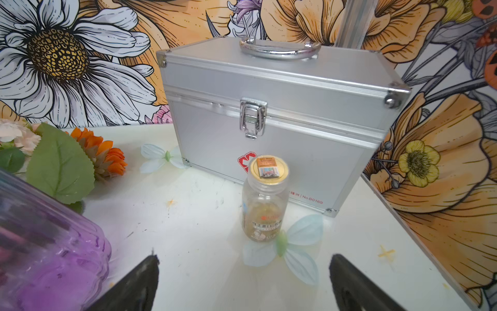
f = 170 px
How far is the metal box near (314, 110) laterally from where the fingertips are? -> right 6.7 centimeters
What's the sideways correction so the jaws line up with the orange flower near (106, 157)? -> left 20.1 centimeters
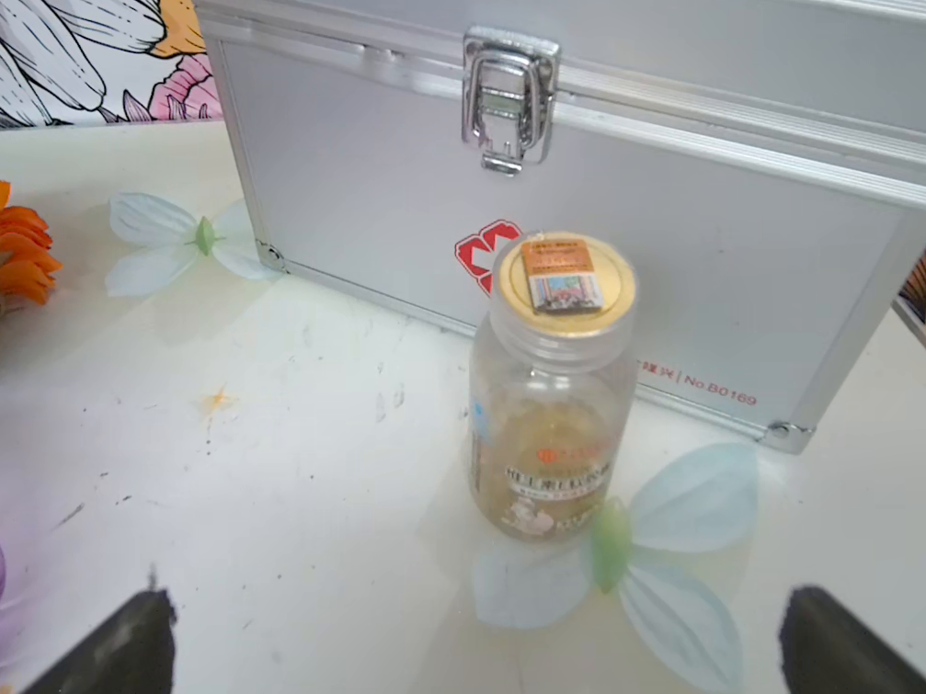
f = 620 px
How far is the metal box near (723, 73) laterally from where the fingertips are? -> right 6.5 centimeters
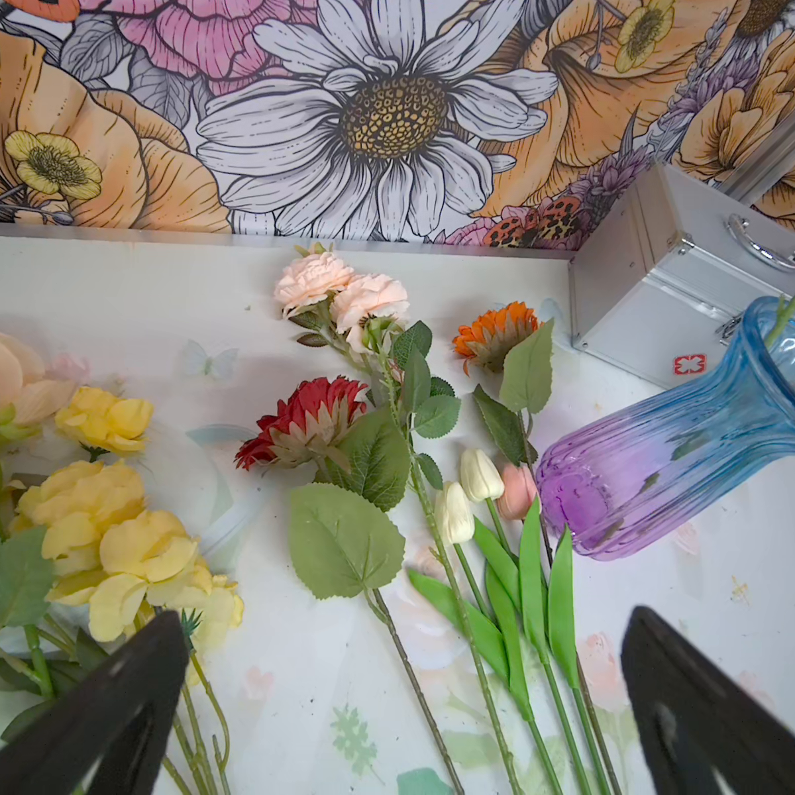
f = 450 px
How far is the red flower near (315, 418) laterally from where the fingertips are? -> left 6.4 centimeters
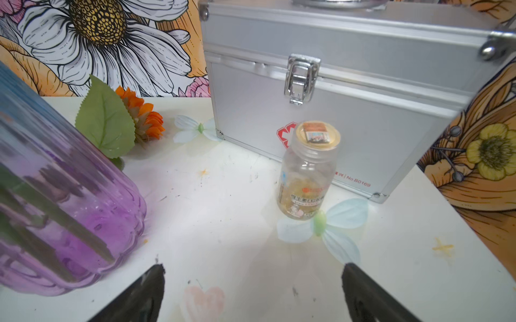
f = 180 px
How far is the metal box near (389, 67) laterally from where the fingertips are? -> right 10.6 centimeters
